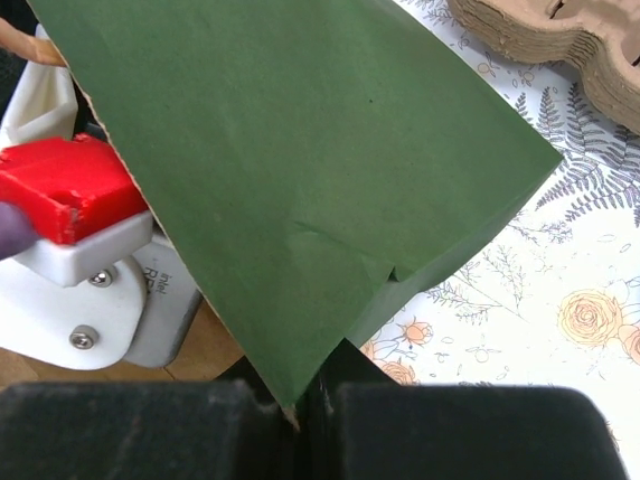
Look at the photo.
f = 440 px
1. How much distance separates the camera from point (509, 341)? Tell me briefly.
Depth: 312 millimetres.
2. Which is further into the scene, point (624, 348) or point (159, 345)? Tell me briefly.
Point (624, 348).
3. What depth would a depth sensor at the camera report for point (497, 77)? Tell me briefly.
Around 345 millimetres.
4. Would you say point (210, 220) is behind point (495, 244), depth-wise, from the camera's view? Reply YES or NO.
NO
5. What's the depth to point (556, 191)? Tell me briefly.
Approximately 323 millimetres.
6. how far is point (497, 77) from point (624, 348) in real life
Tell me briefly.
217 millimetres
